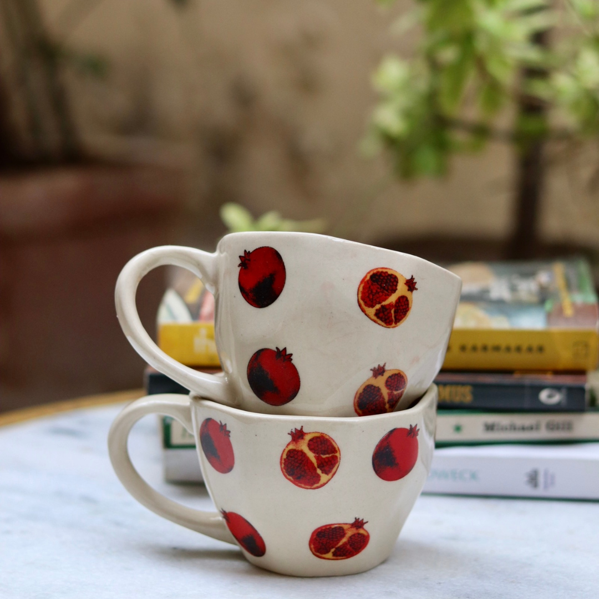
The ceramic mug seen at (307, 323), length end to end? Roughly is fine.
Probably 12 cm.
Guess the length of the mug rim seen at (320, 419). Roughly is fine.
My estimate is 9 cm.
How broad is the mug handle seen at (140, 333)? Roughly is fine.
Around 4 cm across.
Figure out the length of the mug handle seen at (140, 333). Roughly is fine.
Somewhere around 6 cm.
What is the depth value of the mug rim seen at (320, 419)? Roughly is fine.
Maybe 39 cm.
